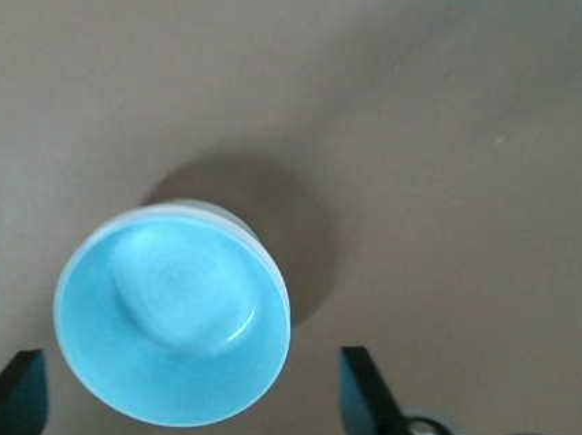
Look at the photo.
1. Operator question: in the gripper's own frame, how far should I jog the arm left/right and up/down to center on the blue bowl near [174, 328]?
To line the gripper up with the blue bowl near [174, 328] in its own frame, it should move 1.8 cm to the left and 4.6 cm down.
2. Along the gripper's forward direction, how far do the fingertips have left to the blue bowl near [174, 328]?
Roughly 12.7 cm.
